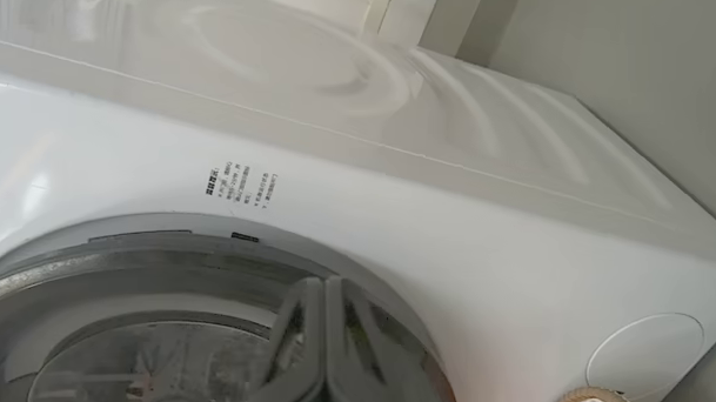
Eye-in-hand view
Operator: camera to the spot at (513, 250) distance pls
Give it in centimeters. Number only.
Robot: 47.6
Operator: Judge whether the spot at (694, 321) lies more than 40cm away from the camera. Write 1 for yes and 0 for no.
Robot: 1
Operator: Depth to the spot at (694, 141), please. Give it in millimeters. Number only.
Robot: 698
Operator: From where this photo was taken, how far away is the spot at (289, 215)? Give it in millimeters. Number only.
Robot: 435
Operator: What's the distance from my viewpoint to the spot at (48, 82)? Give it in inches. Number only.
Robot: 14.7
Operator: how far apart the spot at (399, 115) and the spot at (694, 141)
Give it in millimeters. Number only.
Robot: 374
